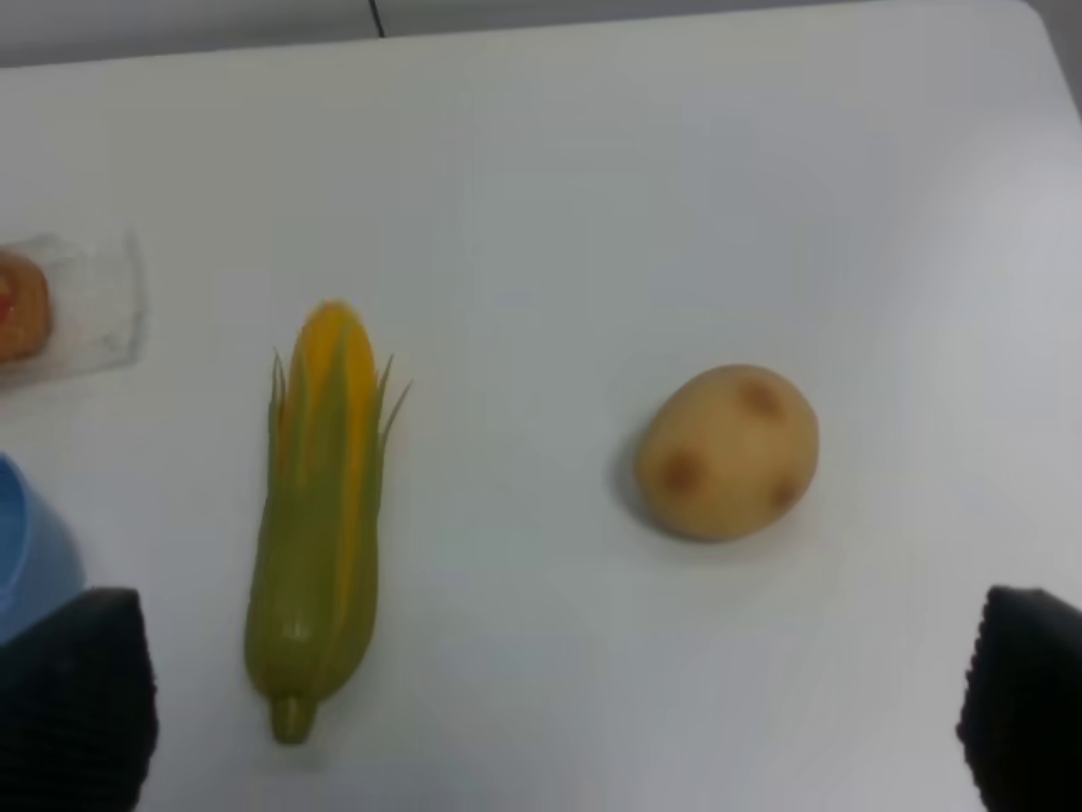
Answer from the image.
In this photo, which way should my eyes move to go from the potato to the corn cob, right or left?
Left
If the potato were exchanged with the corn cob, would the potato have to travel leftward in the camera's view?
Yes
